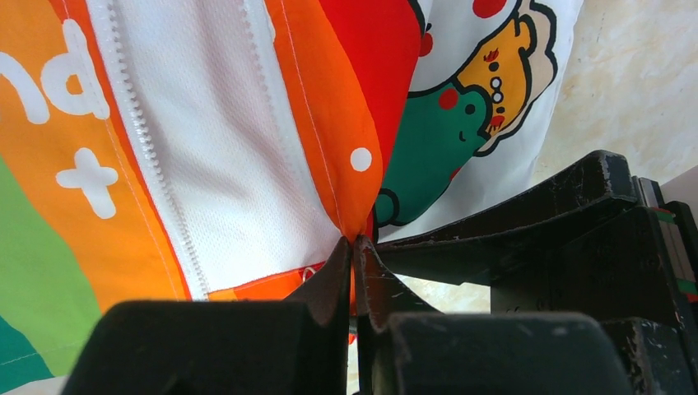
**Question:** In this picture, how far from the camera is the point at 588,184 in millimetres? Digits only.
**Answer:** 124

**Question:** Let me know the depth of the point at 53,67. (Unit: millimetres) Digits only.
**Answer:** 123

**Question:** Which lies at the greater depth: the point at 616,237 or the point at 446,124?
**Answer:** point at 446,124

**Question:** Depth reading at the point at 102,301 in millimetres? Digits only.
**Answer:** 175

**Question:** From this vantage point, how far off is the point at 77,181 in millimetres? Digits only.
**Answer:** 142

